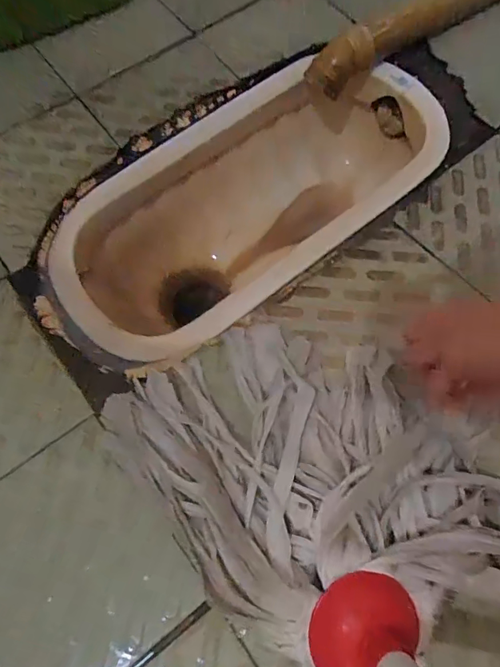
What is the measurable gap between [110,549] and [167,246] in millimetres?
418

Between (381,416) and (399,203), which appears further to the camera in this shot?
(399,203)

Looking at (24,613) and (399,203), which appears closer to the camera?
(24,613)

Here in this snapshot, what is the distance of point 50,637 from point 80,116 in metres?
0.574

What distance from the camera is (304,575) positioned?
0.346 metres

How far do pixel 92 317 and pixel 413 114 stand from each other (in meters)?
0.474

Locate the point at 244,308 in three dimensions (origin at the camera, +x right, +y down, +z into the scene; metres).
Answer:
(-0.006, -0.029, 0.515)

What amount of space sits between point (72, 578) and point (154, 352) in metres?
0.217

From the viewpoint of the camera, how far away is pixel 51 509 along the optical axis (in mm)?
398

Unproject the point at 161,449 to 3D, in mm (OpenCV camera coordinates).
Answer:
(-78, 102, 394)

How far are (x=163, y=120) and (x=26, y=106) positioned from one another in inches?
7.38

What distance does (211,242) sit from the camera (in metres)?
0.718

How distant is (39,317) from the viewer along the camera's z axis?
18.90 inches

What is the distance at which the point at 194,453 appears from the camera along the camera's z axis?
0.399 meters

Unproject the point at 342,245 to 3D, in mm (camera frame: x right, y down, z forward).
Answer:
(106, -101, 510)

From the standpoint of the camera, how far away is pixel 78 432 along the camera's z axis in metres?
0.424

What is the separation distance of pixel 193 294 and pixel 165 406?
0.308m

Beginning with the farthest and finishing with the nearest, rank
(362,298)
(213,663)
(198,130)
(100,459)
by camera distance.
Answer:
(198,130) → (362,298) → (100,459) → (213,663)

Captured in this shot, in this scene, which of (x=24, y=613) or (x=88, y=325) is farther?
(x=88, y=325)

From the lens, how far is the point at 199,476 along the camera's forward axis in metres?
0.387

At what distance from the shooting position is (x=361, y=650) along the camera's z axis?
1.003 feet

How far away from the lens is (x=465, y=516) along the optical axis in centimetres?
35.6

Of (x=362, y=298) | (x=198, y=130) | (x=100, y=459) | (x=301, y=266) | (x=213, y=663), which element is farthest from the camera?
(x=198, y=130)
